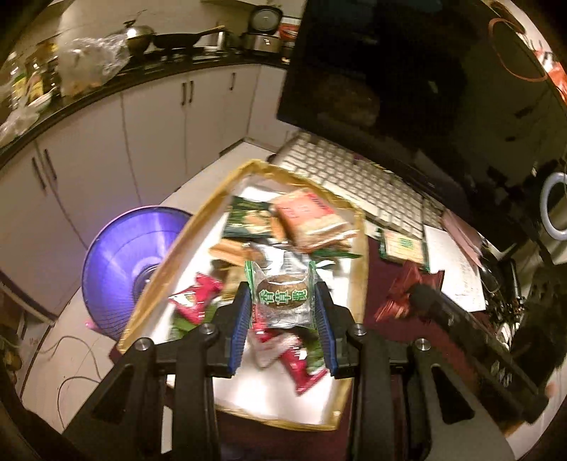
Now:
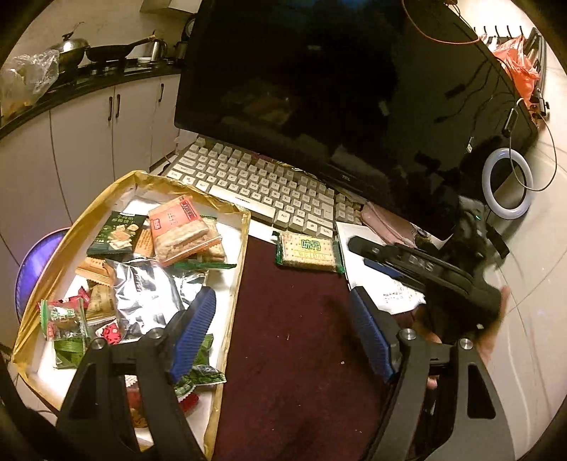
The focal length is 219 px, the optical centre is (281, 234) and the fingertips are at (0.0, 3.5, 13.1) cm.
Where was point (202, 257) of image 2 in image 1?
[335, 247]
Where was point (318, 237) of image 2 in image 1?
[411, 237]
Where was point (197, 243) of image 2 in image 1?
[335, 234]
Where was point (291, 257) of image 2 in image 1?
[393, 253]
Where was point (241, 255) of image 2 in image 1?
[364, 249]
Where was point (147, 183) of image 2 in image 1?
[266, 172]
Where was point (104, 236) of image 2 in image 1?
[237, 220]
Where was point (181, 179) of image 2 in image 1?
[295, 172]
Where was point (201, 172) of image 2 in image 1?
[312, 167]
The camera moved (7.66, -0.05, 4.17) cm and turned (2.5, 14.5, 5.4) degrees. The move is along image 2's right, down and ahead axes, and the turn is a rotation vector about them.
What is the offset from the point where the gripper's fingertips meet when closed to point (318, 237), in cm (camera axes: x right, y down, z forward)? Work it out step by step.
In image 1: (411, 237)
Lens distortion: too large to triangulate
Estimated depth ≈ 33.6 cm
Right of the camera = (x − centre x) × depth ÷ focal length = (318 − 281) × 33.6 ÷ 219 = 5.7 cm
Down from the camera = (y − centre y) × depth ÷ focal length = (237 − 234) × 33.6 ÷ 219 = 0.5 cm
From the fingertips = (right, down, depth) − fingertips = (5.7, 0.5, 33.6) − (0.0, 3.5, 13.1) = (5.7, -3.0, 20.5) cm
Would closing now pinch that exact spot? no
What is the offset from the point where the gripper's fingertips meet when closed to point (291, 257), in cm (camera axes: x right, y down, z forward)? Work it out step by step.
In image 1: (393, 253)
Lens distortion: too large to triangulate
Estimated depth ≈ 28.4 cm
Right of the camera = (x − centre x) × depth ÷ focal length = (291 − 281) × 28.4 ÷ 219 = 1.3 cm
Down from the camera = (y − centre y) × depth ÷ focal length = (257 − 234) × 28.4 ÷ 219 = 3.0 cm
From the fingertips = (right, down, depth) − fingertips = (1.3, 3.0, 28.4) − (0.0, 3.5, 13.1) = (1.3, -0.5, 15.3) cm
Would closing now pinch that exact spot? no
